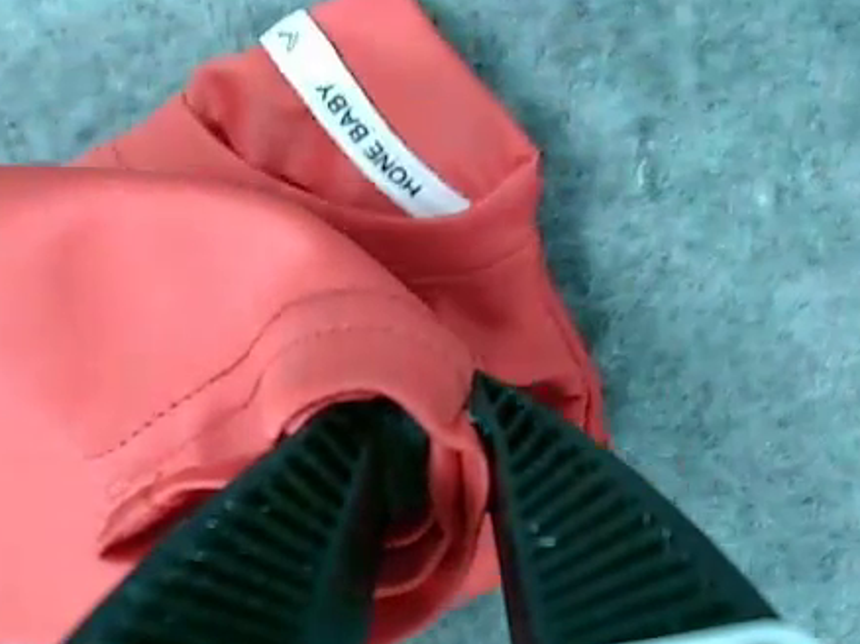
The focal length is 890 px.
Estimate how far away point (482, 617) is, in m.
0.22
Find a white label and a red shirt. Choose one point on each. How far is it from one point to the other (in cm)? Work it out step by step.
White label: pixel (364, 136), depth ≈ 17.4 cm
Red shirt: pixel (108, 301), depth ≈ 14.3 cm
Gap in the image plane ≈ 4.8 cm
Depth gap = 17.4 − 14.3 = 3.1 cm
Total distance = √(gap in the image plane² + depth gap²) = √(4.8² + 3.1²) = 5.7 cm
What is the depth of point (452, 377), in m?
0.12
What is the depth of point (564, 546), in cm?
9.2
